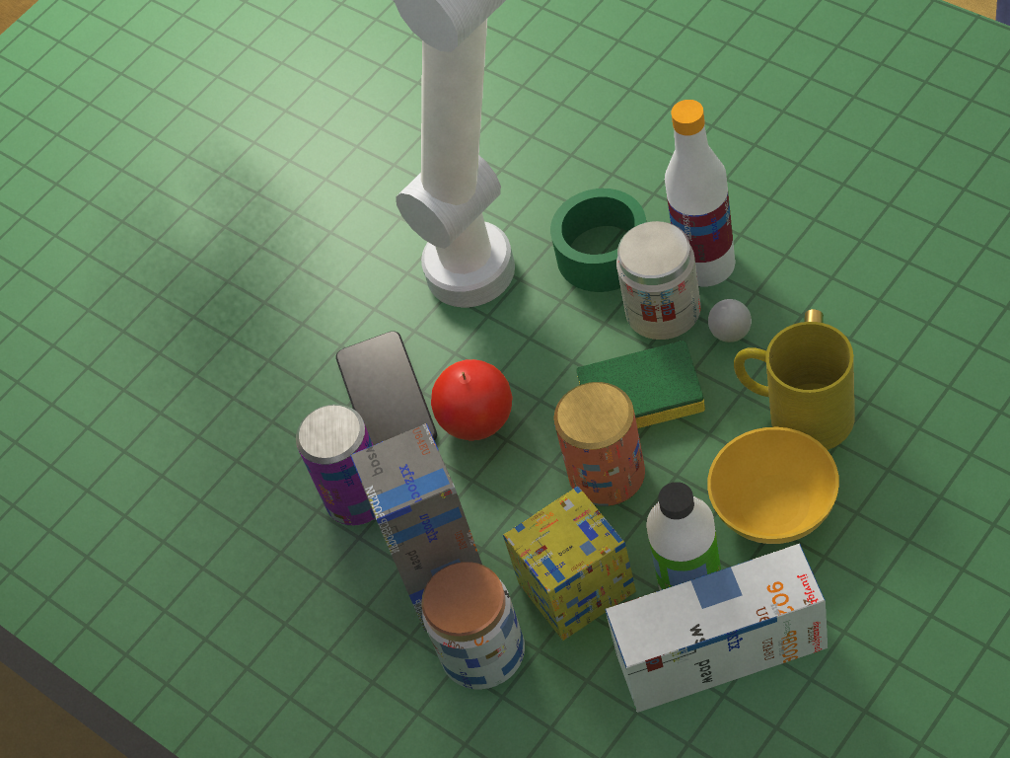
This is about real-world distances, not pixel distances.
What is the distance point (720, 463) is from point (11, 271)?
84.5 cm

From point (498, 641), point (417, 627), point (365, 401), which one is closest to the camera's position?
point (498, 641)

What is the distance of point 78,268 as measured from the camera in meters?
2.074

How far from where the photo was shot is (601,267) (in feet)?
6.249

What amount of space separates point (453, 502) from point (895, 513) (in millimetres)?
427

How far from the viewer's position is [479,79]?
5.460 feet

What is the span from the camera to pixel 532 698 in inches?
66.55

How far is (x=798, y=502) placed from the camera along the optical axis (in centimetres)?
175.5

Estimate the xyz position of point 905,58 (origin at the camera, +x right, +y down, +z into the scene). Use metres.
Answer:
(0.438, -0.350, 2.051)

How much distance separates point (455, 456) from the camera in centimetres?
185.2

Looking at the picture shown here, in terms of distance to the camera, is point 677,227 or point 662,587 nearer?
point 662,587

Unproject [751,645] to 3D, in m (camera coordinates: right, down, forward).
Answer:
(0.213, 0.231, 1.625)

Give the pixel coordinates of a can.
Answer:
[333,462]

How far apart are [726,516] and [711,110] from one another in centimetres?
52.8

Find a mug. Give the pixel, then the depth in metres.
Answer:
(807, 368), 1.807 metres

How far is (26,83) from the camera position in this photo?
88.89 inches

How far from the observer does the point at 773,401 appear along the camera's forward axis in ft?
5.763

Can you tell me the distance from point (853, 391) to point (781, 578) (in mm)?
231

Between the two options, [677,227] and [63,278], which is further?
[63,278]
